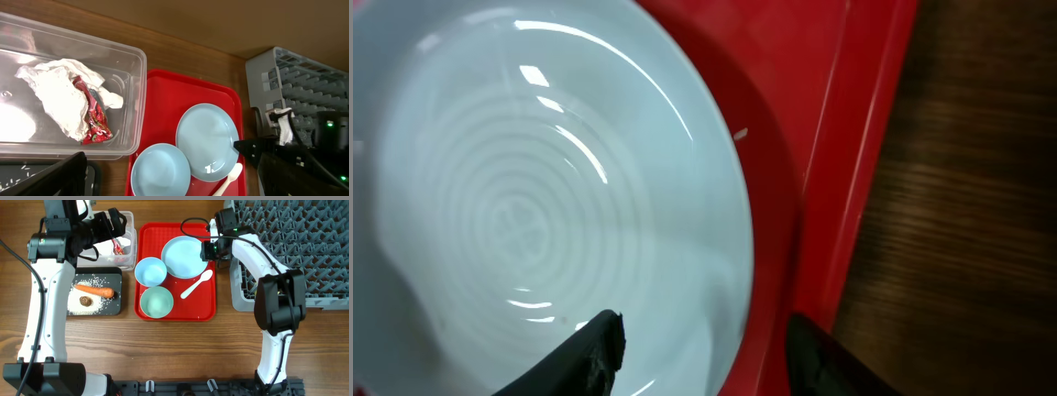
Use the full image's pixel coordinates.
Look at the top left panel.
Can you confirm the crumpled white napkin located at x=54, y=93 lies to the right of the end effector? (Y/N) N
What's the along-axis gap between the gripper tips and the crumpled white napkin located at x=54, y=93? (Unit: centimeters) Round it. Around 19cm
